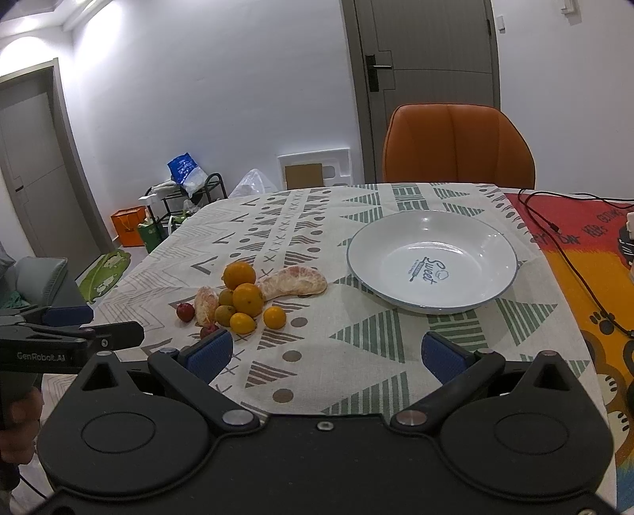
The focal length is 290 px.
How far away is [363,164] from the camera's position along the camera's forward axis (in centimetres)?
177.8

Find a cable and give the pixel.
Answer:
(572,265)

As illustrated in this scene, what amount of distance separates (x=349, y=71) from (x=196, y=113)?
3.479 ft

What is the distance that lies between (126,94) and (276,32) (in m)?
1.284

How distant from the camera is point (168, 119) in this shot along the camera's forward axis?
1753 millimetres

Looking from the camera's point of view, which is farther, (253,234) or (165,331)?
(253,234)

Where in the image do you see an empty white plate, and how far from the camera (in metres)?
(491, 242), 0.339 metres

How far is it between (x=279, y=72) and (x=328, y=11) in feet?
1.629

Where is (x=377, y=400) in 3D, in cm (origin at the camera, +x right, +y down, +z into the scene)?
(4.3, 11.5, 22.3)

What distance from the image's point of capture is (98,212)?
2134 millimetres

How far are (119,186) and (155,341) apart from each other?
8.387 ft

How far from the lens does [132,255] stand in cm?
220.5

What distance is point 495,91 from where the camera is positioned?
133.5cm

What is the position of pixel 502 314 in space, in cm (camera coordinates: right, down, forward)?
(19.2, 5.7, 27.7)

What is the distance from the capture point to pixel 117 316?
364 millimetres

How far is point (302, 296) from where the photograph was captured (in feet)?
1.164

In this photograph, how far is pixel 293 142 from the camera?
1.771 meters

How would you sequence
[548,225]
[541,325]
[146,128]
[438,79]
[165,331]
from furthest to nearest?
[146,128], [438,79], [548,225], [165,331], [541,325]
